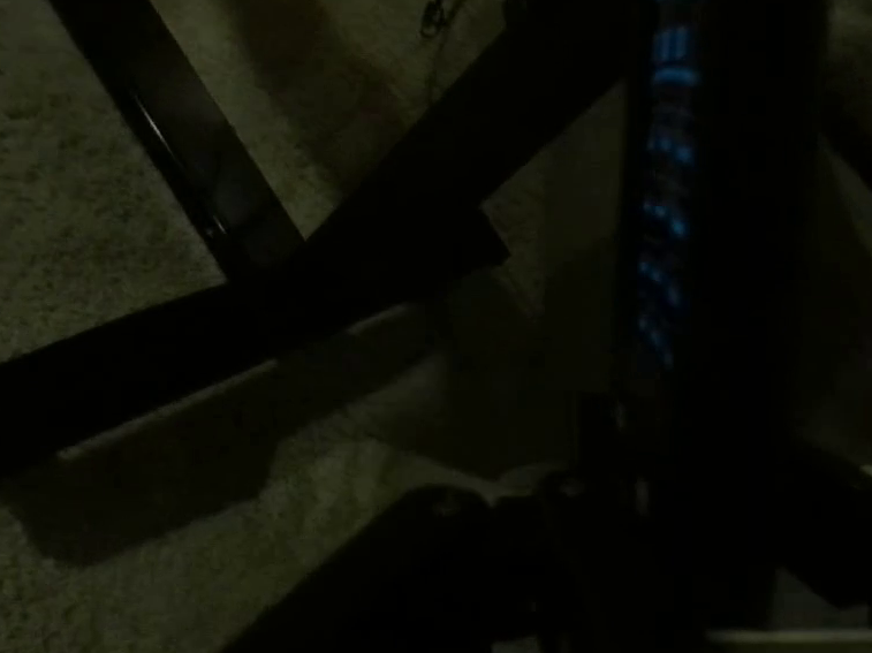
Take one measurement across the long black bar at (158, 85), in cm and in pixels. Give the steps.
True span ≈ 8.2 cm
Endpoints: (121, 110), (190, 65)
Span in the image = √((190 − 121)² + (110 − 65)²) = 82 px
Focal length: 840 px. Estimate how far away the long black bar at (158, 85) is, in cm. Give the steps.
Depth = focal length × true span ÷ span in the image = 840 × 8.2 ÷ 82 = 84.0 cm
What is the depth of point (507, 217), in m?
1.193
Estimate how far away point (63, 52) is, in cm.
84.3
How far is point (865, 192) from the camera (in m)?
1.095
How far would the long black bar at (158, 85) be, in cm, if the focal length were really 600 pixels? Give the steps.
Depth = focal length × true span ÷ span in the image = 600 × 8.2 ÷ 82 = 60.0 cm
